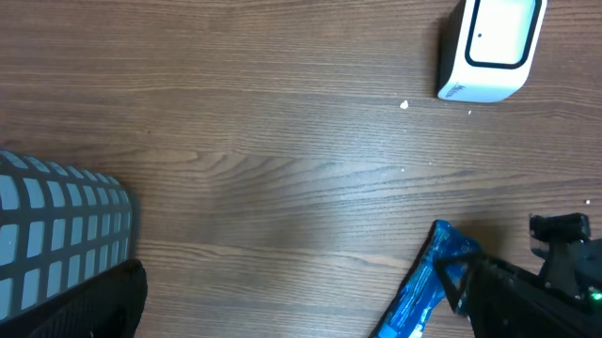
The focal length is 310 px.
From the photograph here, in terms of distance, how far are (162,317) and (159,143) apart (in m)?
0.236

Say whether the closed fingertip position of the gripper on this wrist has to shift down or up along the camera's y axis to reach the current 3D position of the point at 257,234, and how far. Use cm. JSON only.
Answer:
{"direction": "down", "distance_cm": 5.2}

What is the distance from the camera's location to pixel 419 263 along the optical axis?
0.391 meters

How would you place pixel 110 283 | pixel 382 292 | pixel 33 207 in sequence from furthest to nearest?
1. pixel 382 292
2. pixel 33 207
3. pixel 110 283

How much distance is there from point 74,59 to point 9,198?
31.6 cm

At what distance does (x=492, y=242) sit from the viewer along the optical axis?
40.2 cm

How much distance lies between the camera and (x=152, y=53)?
42.8 cm

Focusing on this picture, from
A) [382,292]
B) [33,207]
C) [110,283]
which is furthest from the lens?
[382,292]

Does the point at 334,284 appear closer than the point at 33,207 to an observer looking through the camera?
No

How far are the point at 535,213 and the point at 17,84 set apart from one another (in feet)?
2.424

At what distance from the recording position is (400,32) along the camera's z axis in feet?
1.384

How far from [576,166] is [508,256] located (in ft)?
0.502

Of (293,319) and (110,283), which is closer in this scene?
(110,283)

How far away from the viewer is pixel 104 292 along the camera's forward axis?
0.072 m

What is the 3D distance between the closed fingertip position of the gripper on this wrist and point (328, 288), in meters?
0.333

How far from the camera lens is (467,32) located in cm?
34.4

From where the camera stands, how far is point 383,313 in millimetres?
400

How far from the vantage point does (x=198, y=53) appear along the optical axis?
0.426 meters

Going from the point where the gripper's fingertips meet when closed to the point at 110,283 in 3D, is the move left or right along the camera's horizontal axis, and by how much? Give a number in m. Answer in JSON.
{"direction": "left", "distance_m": 0.047}

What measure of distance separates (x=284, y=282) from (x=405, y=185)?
20.7 centimetres

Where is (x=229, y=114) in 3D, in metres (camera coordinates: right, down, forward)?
(-0.100, -0.078, 0.420)

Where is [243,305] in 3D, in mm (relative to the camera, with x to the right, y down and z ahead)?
(-79, 180, 404)

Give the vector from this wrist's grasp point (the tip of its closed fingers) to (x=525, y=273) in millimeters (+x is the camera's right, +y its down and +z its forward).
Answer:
(207, 62, 185)

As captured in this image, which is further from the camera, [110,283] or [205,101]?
[205,101]

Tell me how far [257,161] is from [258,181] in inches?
1.05

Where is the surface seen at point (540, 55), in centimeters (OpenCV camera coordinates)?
(32.8, -15.9, 41.6)

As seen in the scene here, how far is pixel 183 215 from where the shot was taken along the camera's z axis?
1.353 ft
